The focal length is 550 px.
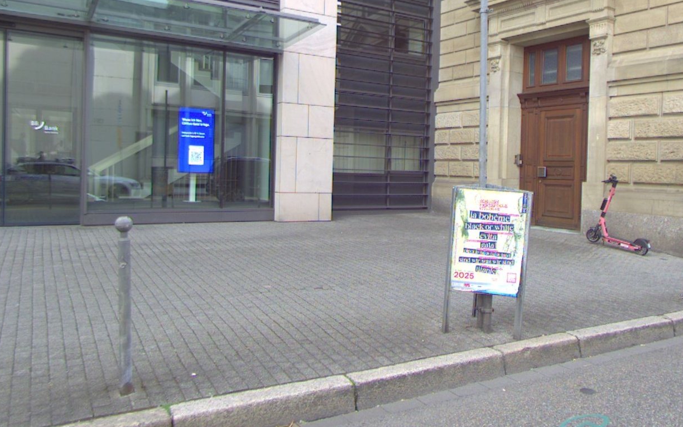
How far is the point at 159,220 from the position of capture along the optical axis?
10.2 metres

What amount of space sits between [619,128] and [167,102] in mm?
24516

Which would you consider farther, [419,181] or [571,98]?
[419,181]

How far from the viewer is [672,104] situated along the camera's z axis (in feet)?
30.0

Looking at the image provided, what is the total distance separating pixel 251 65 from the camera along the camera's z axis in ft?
103

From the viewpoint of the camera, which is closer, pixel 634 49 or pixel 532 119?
pixel 634 49

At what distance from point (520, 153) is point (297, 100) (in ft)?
17.2

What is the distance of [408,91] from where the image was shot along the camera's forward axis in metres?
13.9

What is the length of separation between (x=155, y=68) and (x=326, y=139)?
26342 millimetres

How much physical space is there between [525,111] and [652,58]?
3282 mm

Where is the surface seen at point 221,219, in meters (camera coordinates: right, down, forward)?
(-2.32, 0.11, 10.73)

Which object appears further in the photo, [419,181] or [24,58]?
[24,58]

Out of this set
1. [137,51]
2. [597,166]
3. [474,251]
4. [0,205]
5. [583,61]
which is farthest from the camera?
[137,51]

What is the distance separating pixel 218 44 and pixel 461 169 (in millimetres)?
6352

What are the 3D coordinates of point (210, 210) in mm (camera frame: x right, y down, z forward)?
(-2576, -57, 10872)

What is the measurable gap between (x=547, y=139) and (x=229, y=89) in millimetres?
22824

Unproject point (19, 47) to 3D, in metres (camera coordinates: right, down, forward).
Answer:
(-14.09, -6.98, 24.01)

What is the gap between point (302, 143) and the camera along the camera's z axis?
11444 mm

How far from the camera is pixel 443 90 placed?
13603 millimetres

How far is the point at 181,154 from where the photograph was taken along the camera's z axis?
3006 cm

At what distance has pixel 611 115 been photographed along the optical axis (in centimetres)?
1008

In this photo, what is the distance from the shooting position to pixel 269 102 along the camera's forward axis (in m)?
11.3

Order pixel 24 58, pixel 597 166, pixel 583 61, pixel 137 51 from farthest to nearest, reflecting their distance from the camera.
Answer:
pixel 137 51 > pixel 24 58 > pixel 583 61 > pixel 597 166
